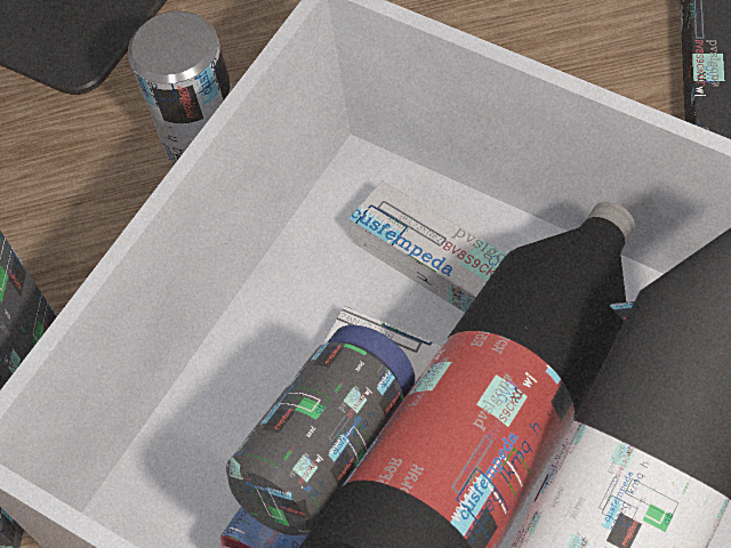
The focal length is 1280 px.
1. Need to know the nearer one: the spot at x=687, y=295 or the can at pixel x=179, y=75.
spot at x=687, y=295
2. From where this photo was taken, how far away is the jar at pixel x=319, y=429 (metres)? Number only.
0.695
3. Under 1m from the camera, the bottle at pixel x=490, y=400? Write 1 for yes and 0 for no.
1
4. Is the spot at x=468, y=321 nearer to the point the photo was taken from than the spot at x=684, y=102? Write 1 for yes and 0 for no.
1
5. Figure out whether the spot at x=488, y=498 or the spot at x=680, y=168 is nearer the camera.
spot at x=488, y=498
